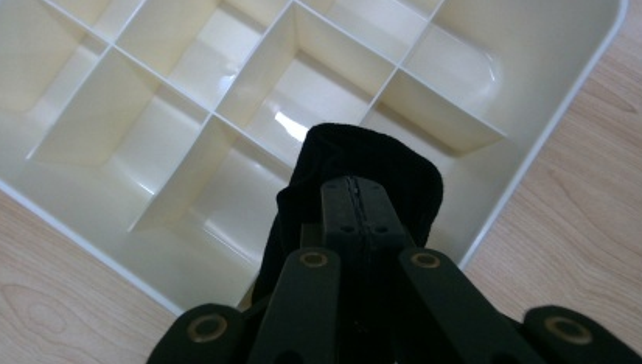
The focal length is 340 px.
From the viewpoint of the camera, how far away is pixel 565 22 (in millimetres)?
147

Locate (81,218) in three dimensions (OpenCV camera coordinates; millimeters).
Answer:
(-93, 14, 130)

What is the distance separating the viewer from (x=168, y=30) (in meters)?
0.18

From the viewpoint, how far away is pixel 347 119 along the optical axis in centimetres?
19.6

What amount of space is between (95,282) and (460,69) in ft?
0.81

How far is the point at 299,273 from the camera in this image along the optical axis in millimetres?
66

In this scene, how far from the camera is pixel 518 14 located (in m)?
0.16

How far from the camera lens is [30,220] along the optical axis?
0.647 feet

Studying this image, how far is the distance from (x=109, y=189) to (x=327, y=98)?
5.16 inches

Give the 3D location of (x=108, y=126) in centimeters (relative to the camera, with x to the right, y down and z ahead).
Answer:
(-11.4, -3.0, 18.1)

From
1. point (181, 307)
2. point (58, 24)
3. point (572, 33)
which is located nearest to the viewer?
point (181, 307)

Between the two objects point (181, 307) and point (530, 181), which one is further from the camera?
point (530, 181)

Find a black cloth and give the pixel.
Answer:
(366,162)

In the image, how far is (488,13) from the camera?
0.574 ft

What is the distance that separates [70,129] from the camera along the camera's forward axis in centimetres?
16.0

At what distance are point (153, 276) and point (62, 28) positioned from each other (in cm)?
16.0

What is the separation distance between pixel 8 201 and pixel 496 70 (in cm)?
29.7

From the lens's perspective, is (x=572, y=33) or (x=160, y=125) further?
(x=160, y=125)
